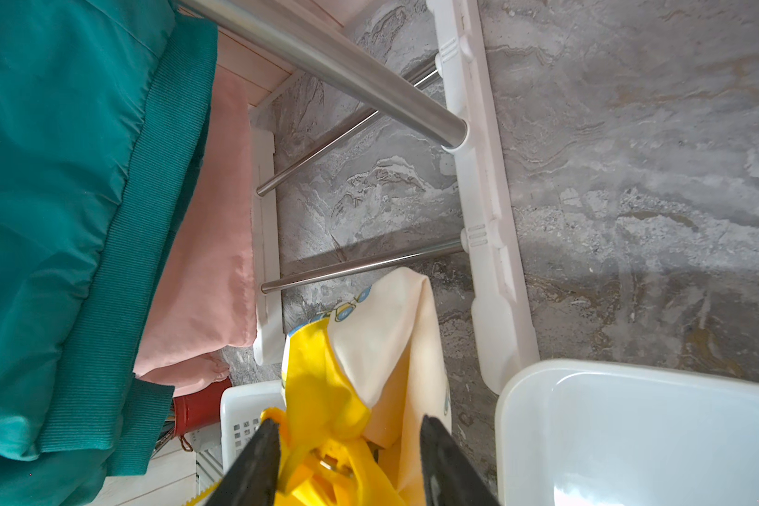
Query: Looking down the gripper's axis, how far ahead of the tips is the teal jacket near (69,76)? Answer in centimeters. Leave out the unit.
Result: 17
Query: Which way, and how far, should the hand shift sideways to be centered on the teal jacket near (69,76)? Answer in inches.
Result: left by 8
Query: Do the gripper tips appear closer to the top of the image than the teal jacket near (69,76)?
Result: no
